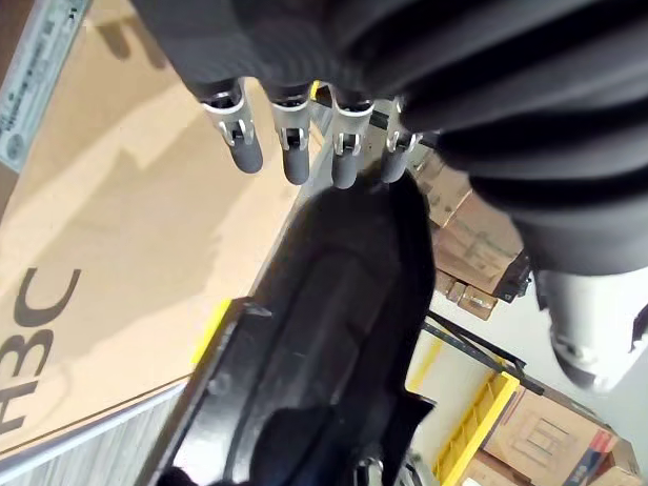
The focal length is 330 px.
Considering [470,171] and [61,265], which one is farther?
[61,265]

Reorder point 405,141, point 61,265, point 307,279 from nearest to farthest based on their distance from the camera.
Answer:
point 405,141
point 307,279
point 61,265

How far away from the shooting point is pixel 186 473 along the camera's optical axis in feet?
0.516

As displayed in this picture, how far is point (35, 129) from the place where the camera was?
0.609 feet

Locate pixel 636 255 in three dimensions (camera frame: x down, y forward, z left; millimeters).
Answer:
(3, 83, -80)

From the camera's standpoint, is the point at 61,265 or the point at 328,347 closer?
the point at 328,347

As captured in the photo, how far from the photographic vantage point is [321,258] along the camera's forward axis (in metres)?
0.176

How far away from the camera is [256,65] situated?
3.28 inches

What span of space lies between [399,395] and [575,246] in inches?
5.16

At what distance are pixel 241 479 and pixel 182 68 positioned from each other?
19.2cm

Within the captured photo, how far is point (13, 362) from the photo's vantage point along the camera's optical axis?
21.6 cm

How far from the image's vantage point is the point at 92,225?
8.85 inches

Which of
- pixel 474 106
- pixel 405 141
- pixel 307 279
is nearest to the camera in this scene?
pixel 474 106

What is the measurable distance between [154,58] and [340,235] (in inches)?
6.67

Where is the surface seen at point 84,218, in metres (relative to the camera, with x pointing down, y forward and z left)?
(-0.016, 0.218, 0.155)

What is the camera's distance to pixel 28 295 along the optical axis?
0.687 feet

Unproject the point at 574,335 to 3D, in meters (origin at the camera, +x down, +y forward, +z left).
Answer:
(0.036, 0.126, -0.098)

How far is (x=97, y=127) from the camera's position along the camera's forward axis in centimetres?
20.6

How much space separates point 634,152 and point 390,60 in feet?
0.152

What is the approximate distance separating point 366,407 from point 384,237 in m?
0.098

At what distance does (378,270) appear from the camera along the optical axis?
6.99 inches

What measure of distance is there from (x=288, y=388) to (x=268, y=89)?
0.145 m

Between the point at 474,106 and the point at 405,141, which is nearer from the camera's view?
the point at 474,106
